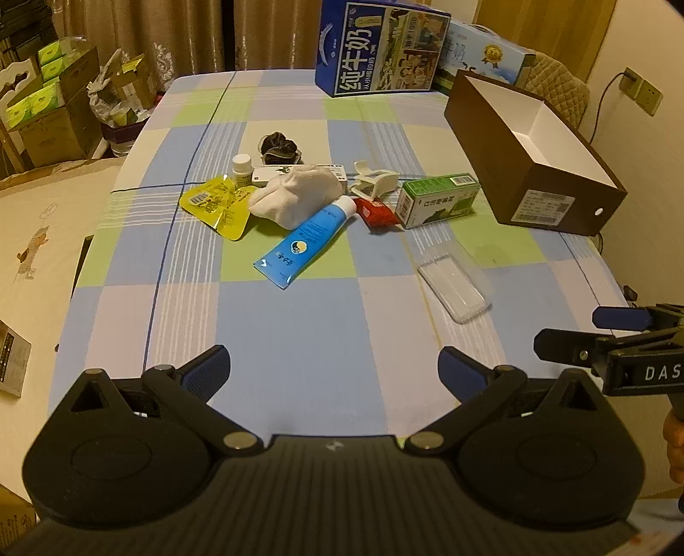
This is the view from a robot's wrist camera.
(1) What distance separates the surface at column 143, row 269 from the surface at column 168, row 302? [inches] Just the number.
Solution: 2.4
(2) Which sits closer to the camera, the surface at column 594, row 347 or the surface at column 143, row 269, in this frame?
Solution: surface at column 594, row 347
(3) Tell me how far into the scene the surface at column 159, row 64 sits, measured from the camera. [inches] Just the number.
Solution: 50.1
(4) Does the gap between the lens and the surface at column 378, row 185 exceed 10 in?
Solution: yes
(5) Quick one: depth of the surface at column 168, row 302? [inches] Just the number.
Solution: 11.9
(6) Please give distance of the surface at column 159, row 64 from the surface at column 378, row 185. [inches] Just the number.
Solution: 66.4
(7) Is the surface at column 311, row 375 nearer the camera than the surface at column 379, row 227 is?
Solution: yes
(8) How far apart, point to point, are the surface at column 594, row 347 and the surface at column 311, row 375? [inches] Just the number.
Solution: 8.9
